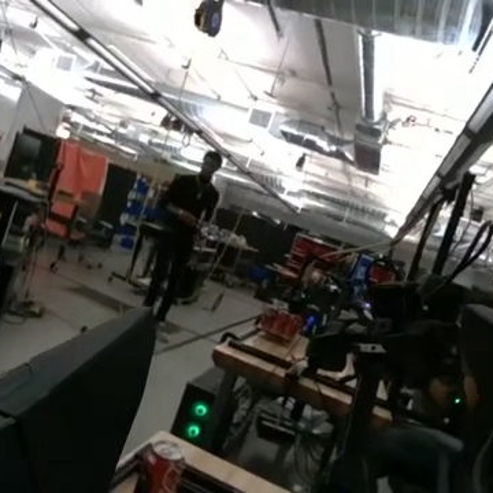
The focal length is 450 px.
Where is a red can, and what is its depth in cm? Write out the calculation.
Location: (163, 453)
Endpoints: (144, 466), (184, 466)
Size in the image = 184 - 144 = 40 px
Actual size ≈ 6.2 cm
Depth = focal length × actual size / size in the image = 450 × 6.2 / 40 = 69.8 cm
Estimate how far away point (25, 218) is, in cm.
384.8
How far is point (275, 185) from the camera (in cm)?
579.0
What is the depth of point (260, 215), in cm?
590.1
